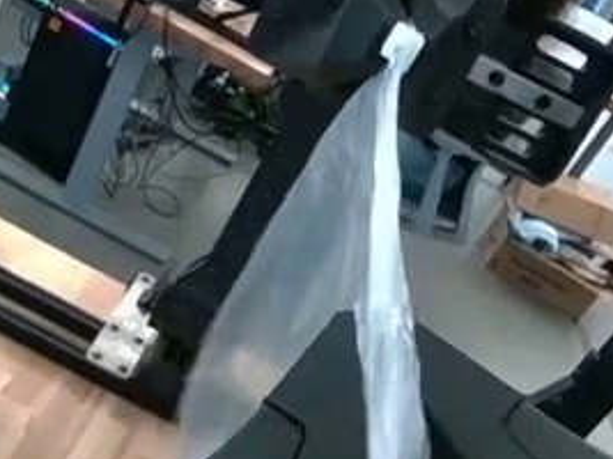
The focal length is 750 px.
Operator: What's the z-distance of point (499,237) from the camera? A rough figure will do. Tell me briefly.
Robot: About 3.6m from the camera.
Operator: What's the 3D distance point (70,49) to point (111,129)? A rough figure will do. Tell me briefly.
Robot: Looks like 0.3m.
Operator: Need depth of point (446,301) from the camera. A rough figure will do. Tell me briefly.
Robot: The depth is 3.1m.
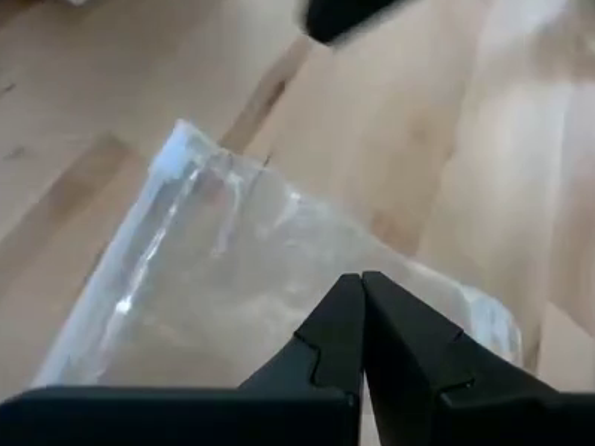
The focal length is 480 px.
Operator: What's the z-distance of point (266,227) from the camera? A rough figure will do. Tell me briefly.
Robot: About 0.2m from the camera.
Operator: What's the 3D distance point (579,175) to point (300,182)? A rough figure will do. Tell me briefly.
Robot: Looks like 0.2m.
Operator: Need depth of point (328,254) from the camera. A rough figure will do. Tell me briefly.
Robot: The depth is 0.2m.
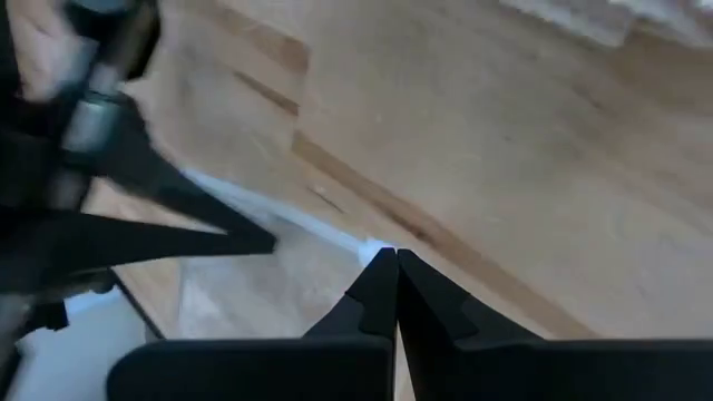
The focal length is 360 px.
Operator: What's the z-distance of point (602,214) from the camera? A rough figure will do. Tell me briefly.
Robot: About 0.1m from the camera.
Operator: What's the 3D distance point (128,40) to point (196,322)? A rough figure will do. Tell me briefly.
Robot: Looks like 0.2m.
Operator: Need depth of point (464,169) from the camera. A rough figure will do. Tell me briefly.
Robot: The depth is 0.1m.
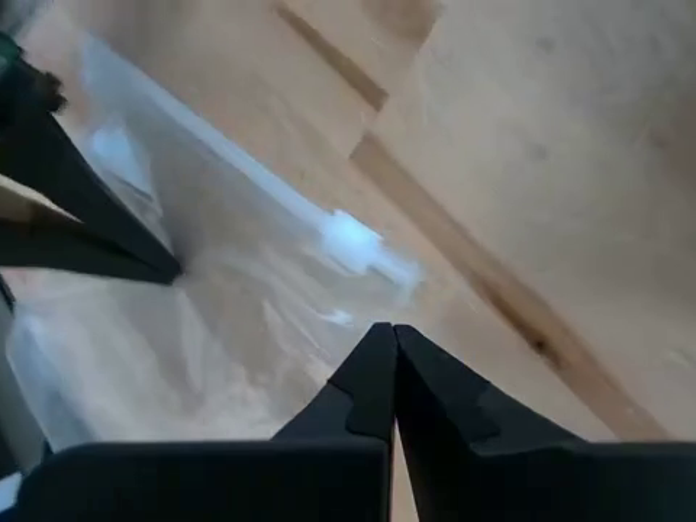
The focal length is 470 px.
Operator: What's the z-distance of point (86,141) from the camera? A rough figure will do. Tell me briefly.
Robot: About 0.2m from the camera.
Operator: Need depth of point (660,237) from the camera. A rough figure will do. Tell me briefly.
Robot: The depth is 0.1m.
